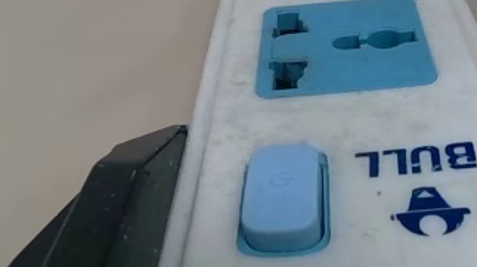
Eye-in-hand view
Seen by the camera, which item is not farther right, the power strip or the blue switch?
the blue switch
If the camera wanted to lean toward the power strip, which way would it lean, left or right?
right
